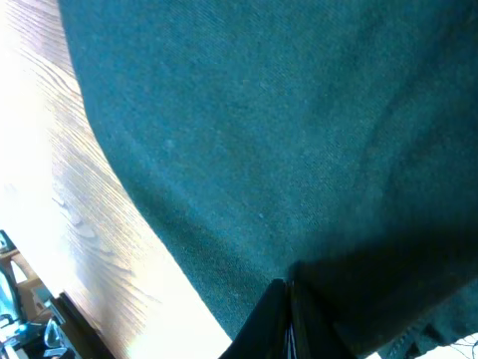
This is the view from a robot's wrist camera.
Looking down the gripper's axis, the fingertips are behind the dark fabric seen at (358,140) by 0.04 m.
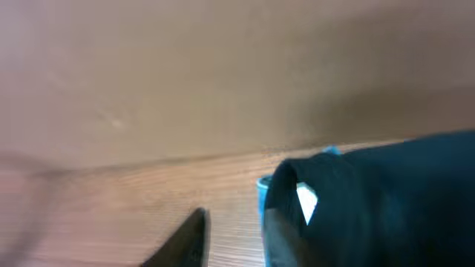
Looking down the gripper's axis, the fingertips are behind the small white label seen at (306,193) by 0.03 m.
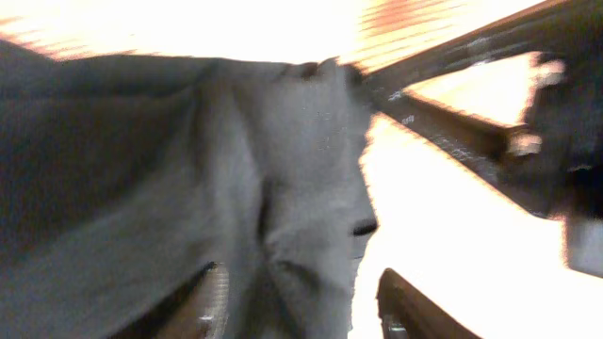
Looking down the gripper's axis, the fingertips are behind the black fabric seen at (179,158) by 0.08 m.
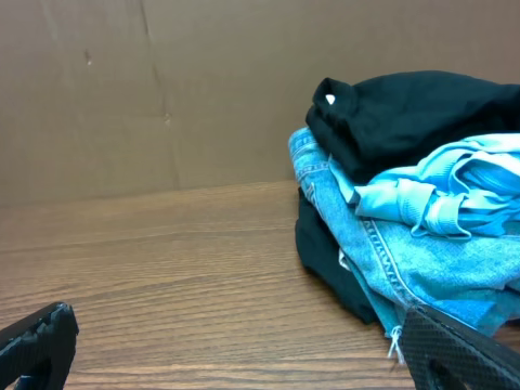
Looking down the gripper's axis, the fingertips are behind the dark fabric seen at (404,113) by 0.31 m.
